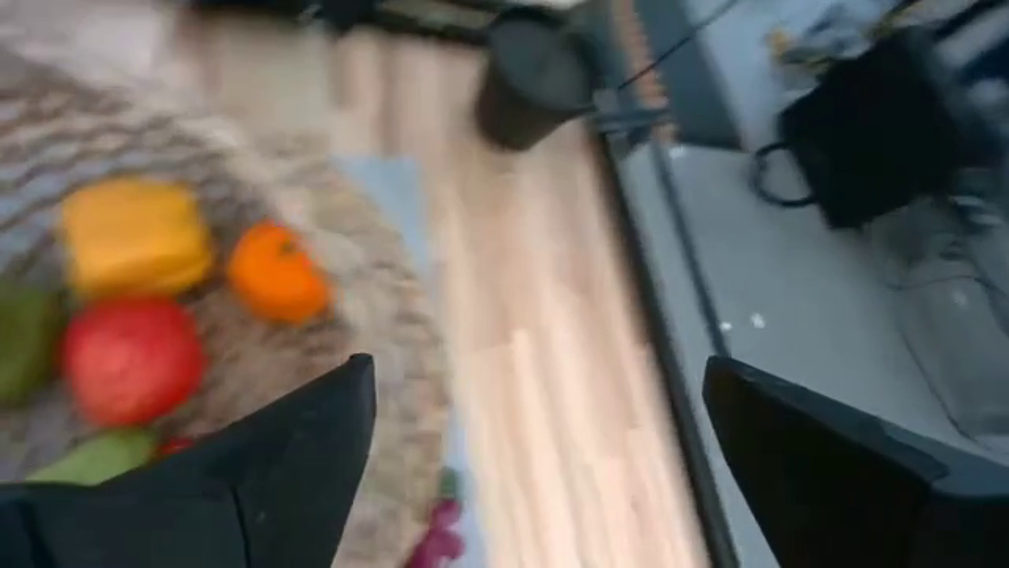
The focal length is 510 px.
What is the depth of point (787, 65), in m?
2.642
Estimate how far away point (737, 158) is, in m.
2.187
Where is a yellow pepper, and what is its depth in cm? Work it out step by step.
Position in the image: (136, 235)
Edge pixels: (132, 176), (139, 294)
Size in the image = √((139 - 132)² + (294 - 176)²) = 118 px
Real size ≈ 7.5 cm
Distance = focal length × real size / size in the image = 510 × 7.5 / 118 = 32.4 cm
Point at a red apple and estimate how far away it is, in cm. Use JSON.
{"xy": [134, 358], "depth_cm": 27.5}
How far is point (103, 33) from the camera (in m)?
0.402
